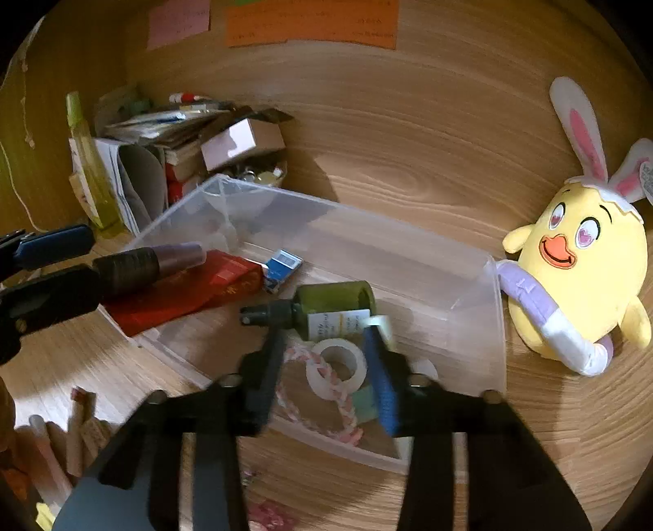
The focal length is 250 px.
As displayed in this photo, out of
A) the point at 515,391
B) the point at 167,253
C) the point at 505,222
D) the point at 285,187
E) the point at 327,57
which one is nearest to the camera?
the point at 167,253

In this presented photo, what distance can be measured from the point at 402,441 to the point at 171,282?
0.612ft

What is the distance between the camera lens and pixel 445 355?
185 mm

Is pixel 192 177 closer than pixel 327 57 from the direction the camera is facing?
No

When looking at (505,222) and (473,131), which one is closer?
(473,131)

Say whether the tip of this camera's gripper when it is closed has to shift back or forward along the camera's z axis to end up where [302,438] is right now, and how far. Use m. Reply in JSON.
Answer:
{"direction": "back", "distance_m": 0.045}

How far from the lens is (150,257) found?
126mm

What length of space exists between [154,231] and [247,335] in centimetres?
11.2

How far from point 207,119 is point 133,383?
26.8 cm

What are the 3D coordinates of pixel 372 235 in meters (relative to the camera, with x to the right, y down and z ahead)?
(0.040, -0.028, 0.197)

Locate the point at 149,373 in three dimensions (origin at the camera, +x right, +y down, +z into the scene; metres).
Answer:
(-0.140, 0.082, 0.157)

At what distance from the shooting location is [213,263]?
184mm

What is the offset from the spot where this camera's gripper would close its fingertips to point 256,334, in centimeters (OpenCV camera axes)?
(-5.4, 1.4, 6.5)

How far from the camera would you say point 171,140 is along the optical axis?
0.205 m

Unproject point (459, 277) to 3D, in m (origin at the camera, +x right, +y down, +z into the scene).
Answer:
(0.115, 0.005, 0.189)

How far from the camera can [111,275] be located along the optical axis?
9.7cm

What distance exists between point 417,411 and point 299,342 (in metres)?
0.119

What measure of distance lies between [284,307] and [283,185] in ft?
0.696

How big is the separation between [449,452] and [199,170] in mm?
330

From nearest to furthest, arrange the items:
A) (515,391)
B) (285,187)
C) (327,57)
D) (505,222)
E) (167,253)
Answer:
(167,253) < (515,391) < (327,57) < (505,222) < (285,187)

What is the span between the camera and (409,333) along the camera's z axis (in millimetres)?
202

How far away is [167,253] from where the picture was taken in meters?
0.139

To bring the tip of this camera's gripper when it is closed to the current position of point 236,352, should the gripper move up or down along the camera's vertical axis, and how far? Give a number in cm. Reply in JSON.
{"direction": "down", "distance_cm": 2.6}

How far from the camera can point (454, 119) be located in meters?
0.198

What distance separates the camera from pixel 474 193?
24.1 cm

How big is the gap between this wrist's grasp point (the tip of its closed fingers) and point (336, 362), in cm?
4.7

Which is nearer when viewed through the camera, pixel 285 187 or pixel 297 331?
pixel 297 331
